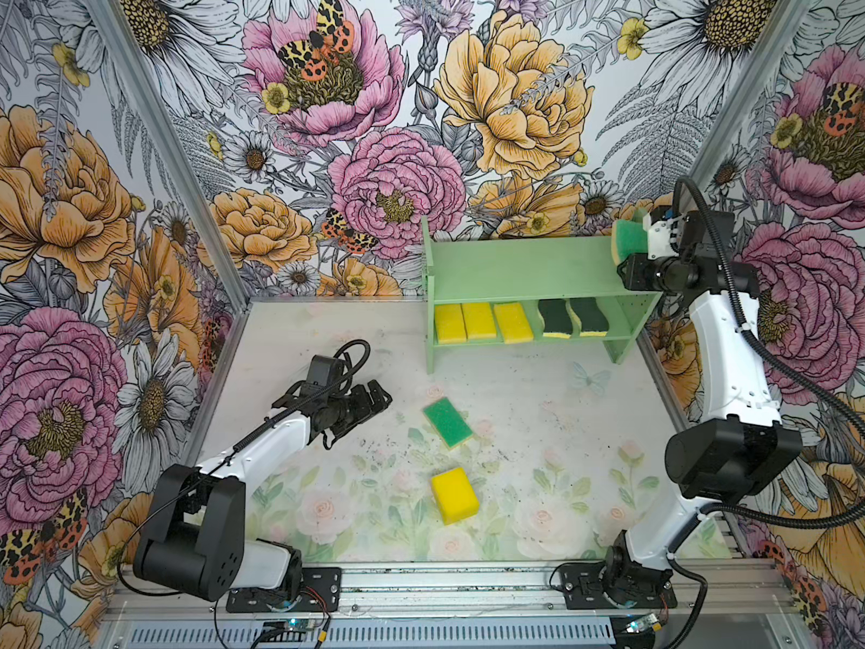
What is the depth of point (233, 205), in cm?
104.8
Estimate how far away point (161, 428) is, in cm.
89.4
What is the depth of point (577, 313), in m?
1.018
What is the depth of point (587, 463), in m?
0.925
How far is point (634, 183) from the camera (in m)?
1.015
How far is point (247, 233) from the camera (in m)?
1.114
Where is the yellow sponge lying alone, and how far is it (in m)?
(457, 500), 0.833 m
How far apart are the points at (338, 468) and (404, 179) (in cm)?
69.3
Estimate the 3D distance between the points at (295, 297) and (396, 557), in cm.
82.2
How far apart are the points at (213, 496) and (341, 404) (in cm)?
33.8
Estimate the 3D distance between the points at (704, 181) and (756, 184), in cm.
14.9
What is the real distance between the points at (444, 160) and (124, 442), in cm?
89.2
